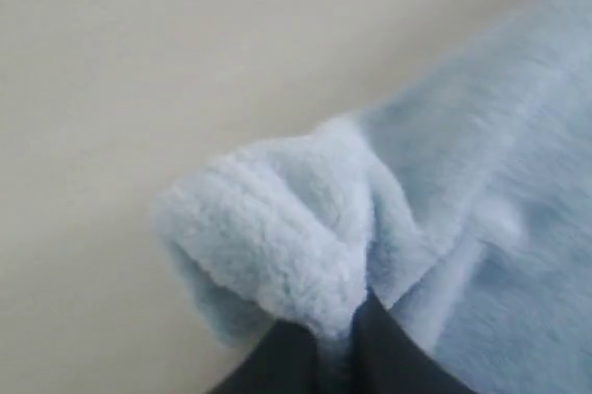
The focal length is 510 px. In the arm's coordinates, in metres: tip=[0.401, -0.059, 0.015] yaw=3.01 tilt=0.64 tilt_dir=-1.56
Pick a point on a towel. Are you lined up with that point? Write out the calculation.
Towel: pixel (282, 243)
Going straight down, the gripper lands at: (346, 346)
Error right in the image ≈ -0.011 m
Error up in the image ≈ 0.022 m
Image right, in the arm's axes = (cos(yaw), sin(yaw)) = (cos(3.01), sin(3.01)) = (-0.991, 0.131)
Image up, in the arm's axes = (-sin(yaw), cos(yaw)) = (-0.131, -0.991)
Move = error right · image right + error up · image up = -0.011 · (-0.991, 0.131) + 0.022 · (-0.131, -0.991) = (0.008, -0.023) m
Goal = tip + move = (0.401, -0.059) + (0.008, -0.023) = (0.409, -0.082) m
Distance to move = √(0.008² + (-0.023)²) = 0.024 m
Lined up (within 0.02 m)? 0.024 ≥ 0.02, so no
